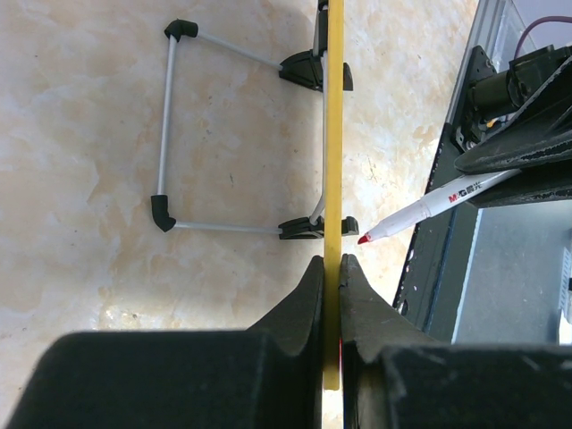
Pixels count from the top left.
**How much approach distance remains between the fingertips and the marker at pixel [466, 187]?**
Something like 3.3 cm.

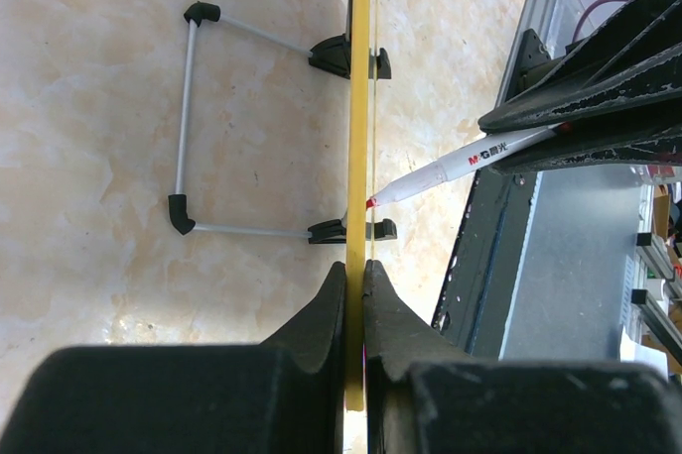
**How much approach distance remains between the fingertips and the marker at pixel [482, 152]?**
Something like 3.9 cm.

